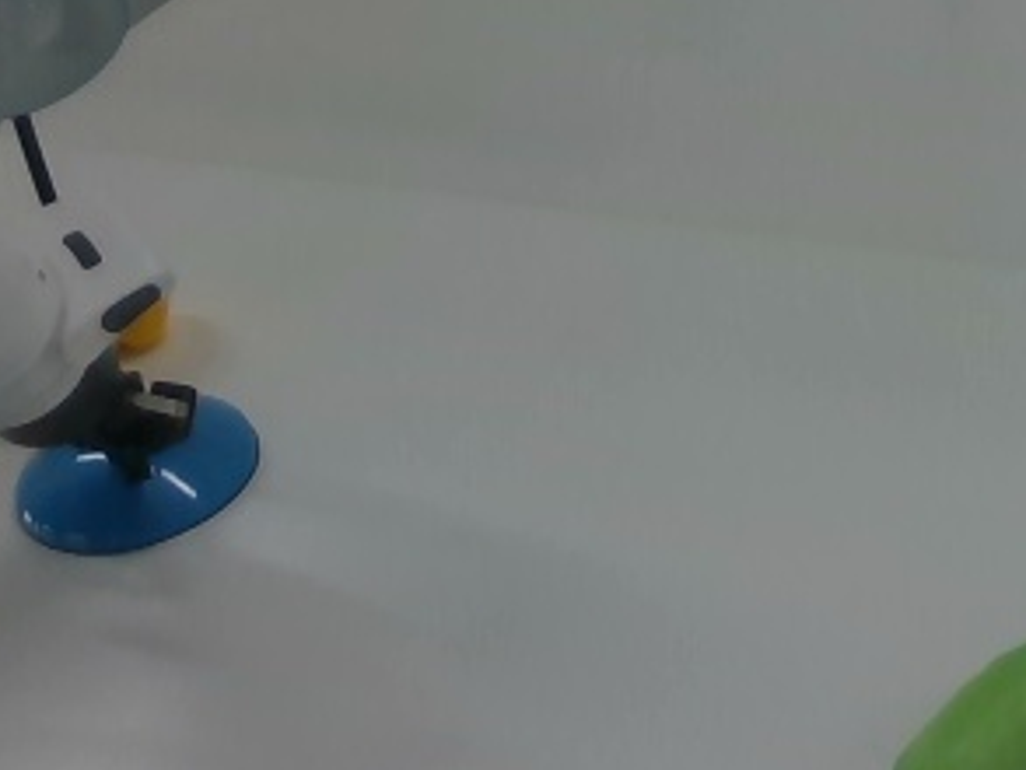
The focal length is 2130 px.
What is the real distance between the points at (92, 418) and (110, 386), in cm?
1.8
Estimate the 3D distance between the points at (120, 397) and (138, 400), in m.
0.021
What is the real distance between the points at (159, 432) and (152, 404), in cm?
1.9
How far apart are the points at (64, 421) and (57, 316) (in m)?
0.082
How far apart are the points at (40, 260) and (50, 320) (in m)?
0.029
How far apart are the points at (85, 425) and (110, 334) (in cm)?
6.9
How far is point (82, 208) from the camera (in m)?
1.035
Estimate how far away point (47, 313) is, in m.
0.984
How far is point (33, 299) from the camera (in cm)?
97.4
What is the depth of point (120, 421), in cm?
110.9
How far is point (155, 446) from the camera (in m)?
1.144
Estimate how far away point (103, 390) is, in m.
1.070
